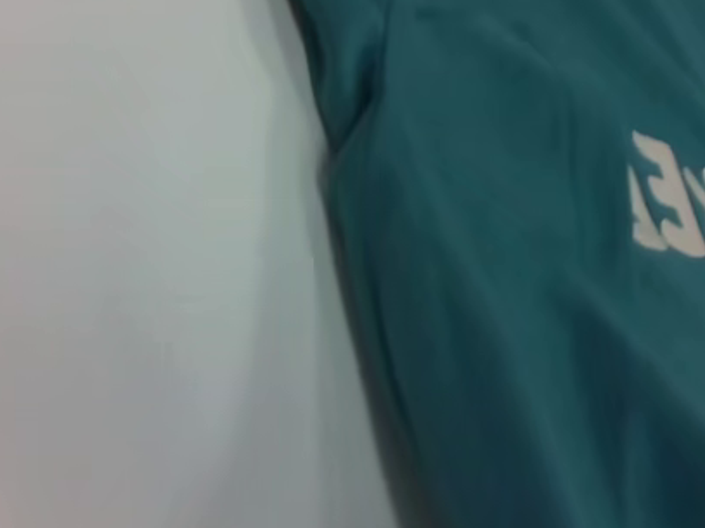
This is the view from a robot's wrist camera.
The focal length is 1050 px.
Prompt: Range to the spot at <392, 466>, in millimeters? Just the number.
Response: 247

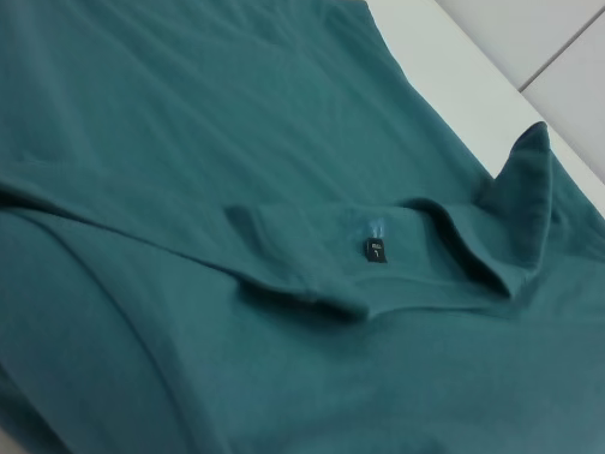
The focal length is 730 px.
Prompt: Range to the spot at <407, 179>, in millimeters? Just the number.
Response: 489

